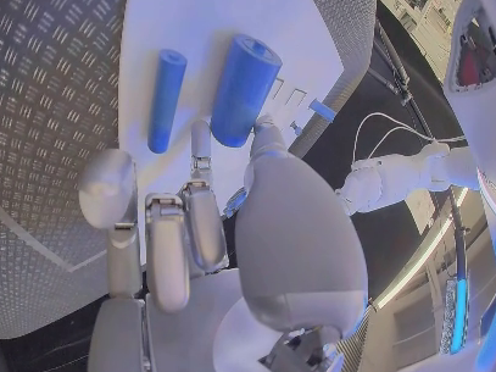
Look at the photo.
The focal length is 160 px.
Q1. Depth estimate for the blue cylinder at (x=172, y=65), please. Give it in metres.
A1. About 0.065 metres

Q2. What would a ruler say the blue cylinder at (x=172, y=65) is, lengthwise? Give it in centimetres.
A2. About 5.0 centimetres

